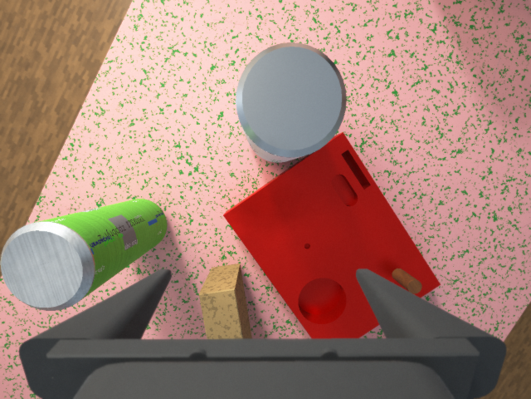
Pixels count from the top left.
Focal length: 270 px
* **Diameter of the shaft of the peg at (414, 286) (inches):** 0.5 inches
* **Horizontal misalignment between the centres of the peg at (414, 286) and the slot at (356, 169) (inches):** 4.5 inches
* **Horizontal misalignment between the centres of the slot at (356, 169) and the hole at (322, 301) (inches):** 5.3 inches
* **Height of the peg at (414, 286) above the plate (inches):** 1.2 inches
